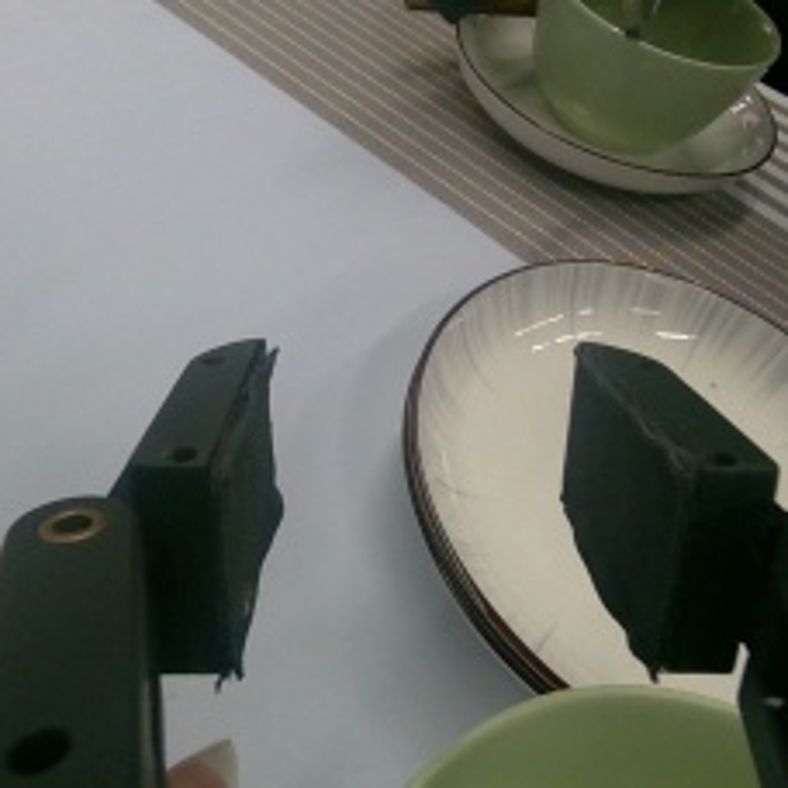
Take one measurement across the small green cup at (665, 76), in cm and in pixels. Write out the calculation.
Actual span ~ 10.2 cm
Opposite edges: (537, 76), (758, 76)
Span in the image = 758 - 537 = 221 px
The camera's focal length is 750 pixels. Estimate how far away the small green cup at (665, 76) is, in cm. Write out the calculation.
Depth = focal length * actual span / span in the image = 750 * 10.2 / 221 = 34.6 cm
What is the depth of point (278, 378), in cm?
26.4
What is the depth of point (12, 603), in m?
0.063
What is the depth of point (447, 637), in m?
0.221
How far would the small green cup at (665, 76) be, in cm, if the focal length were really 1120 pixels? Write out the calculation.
Depth = focal length * actual span / span in the image = 1120 * 10.2 / 221 = 51.7 cm
